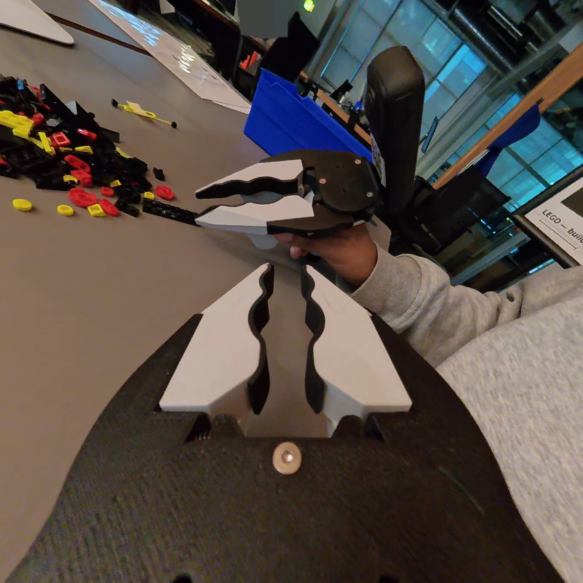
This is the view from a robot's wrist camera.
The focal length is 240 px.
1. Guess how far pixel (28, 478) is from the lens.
~0.094m
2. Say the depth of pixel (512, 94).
~4.371m
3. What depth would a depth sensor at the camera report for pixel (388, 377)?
~0.071m
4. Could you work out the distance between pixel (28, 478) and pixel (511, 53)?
~6.979m
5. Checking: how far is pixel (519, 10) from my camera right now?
~3.319m
